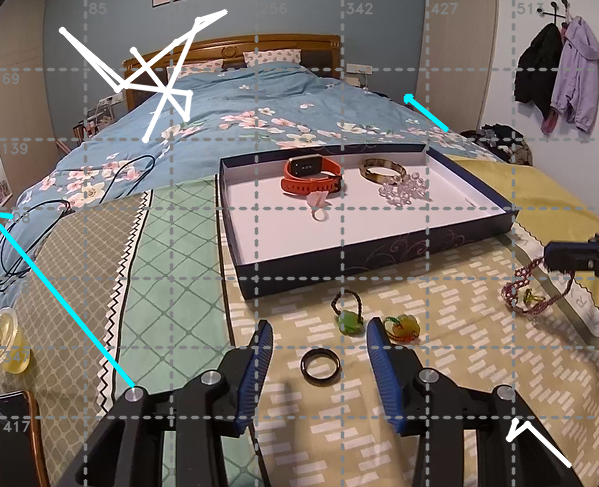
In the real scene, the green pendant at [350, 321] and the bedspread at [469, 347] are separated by 8.5 centimeters, point to point.
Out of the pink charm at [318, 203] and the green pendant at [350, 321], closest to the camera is the green pendant.
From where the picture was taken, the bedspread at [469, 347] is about 14.4 centimeters away.
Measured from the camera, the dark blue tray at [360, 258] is 18.7 centimeters away.
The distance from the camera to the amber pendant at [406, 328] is 14.8 centimeters.
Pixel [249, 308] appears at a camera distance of 17.4 centimeters.
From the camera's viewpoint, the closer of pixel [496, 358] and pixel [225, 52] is pixel [496, 358].
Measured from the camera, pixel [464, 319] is 16.2 centimeters away.
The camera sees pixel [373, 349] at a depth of 10.4 centimeters.
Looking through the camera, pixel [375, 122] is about 91.7 centimeters away.
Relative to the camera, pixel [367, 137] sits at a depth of 73.8 centimeters.
